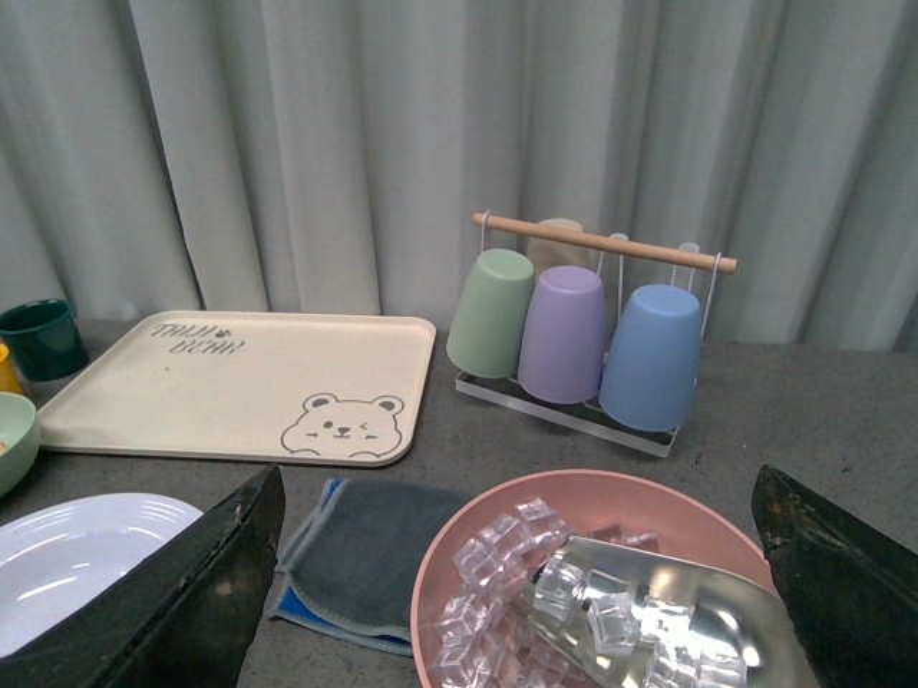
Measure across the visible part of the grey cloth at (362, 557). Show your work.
Real size ≈ 12.9 cm
Endpoints: (333, 636), (392, 480)
Apparent size = √((392 − 333)² + (636 − 480)²) = 167 px
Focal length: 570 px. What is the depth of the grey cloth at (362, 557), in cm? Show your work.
Depth = focal length × real size ÷ apparent size = 570 × 12.9 ÷ 167 = 44.0 cm
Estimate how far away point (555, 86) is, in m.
0.61
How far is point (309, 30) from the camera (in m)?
0.56
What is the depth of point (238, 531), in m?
0.08
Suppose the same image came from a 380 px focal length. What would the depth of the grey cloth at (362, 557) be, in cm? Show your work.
Depth = focal length × real size ÷ apparent size = 380 × 12.9 ÷ 167 = 29.4 cm
